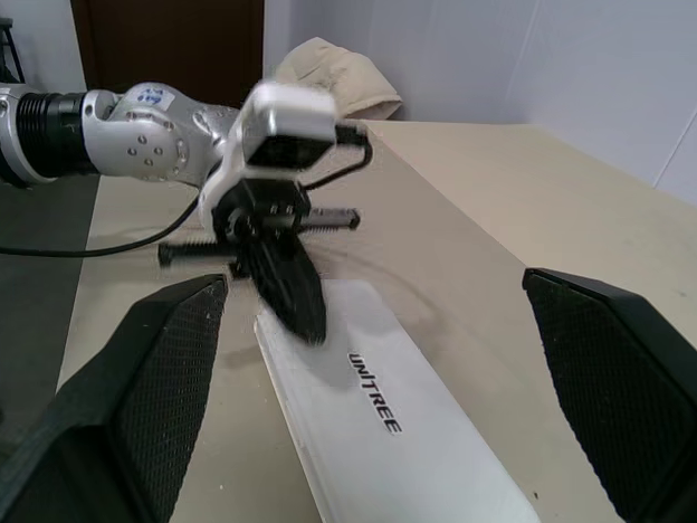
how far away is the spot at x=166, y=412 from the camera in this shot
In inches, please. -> 2.7
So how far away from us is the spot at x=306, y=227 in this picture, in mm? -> 267
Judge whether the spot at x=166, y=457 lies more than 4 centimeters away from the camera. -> Yes.
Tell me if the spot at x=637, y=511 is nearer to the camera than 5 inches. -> Yes.
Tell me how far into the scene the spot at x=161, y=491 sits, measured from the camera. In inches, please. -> 2.6
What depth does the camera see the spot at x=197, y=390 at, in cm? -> 8.1
